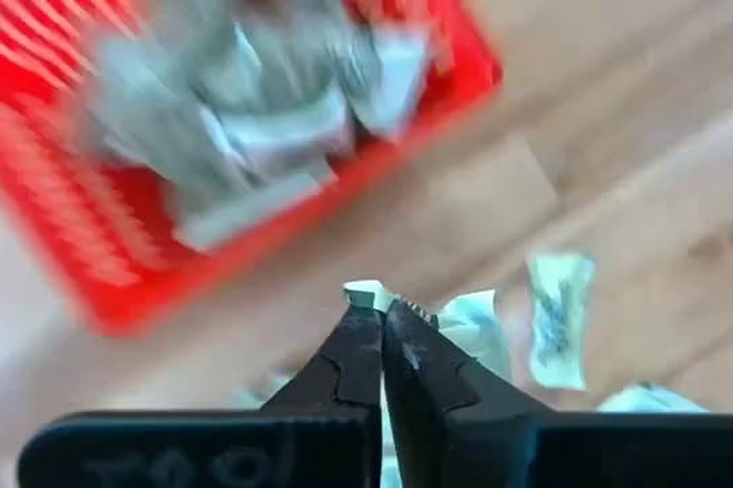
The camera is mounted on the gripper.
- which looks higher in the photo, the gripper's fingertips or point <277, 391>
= The gripper's fingertips
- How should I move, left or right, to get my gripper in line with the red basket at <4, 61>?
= left
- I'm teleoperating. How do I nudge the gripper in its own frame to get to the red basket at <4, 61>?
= 12.5 centimetres to the left, 6.4 centimetres up, 6.2 centimetres forward
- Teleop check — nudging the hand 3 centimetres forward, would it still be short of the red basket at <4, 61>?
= Yes
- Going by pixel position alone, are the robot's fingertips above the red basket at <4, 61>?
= No
